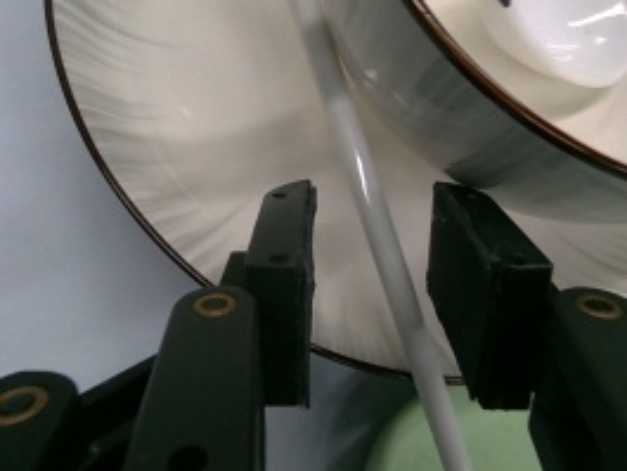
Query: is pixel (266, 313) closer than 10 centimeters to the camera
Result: Yes
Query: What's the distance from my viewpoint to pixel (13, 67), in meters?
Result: ~0.130 meters
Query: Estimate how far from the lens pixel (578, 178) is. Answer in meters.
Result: ~0.077 meters
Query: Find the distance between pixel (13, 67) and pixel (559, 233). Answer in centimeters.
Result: ~15.0 centimeters
